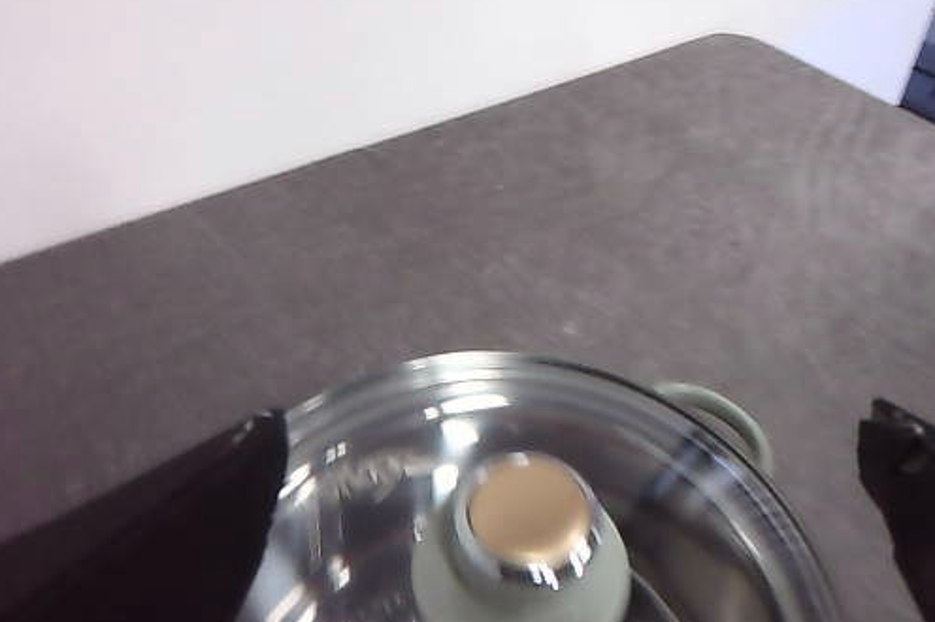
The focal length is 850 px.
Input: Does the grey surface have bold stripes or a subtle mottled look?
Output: The grey surface has a subtle mottled look.
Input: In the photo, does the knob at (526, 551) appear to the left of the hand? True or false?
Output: true
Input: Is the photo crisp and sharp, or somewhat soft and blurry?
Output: The photo is somewhat soft and blurry.
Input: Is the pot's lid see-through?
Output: Yes, the lid is made of a clear, see-through material.
